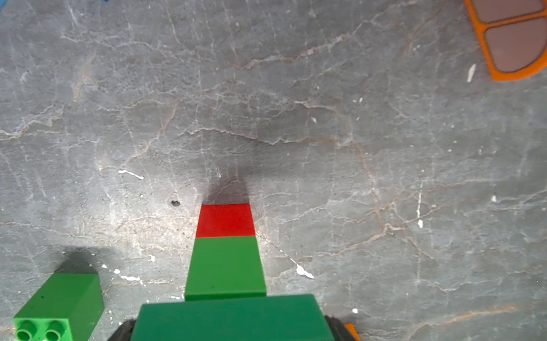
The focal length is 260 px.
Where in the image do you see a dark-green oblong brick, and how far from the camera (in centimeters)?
(230, 324), 7.9 centimeters

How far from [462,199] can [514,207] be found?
3.8 centimetres

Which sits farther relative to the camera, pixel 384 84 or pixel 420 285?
pixel 420 285

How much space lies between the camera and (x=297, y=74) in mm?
153

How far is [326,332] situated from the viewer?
82mm

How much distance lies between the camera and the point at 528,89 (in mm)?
181

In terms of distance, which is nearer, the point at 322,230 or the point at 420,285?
the point at 322,230

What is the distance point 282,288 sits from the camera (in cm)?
19.2

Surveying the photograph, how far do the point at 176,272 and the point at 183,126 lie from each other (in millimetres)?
98

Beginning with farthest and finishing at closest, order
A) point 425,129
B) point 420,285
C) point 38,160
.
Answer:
point 420,285, point 425,129, point 38,160

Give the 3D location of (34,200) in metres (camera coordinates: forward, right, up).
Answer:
(0.142, -0.153, -0.018)

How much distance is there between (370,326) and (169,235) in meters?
0.173

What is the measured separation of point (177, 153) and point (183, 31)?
62 mm

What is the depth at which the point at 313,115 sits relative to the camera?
16.1cm

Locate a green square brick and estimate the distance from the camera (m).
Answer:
(225,266), 0.110 m

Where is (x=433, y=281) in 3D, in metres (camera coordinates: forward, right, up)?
(0.213, 0.117, -0.078)

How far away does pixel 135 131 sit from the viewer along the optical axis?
0.144 m

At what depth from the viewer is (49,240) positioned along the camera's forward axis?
0.150 m

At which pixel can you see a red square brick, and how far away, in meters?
(225, 220), 0.148 meters

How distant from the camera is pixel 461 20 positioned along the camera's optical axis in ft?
0.531
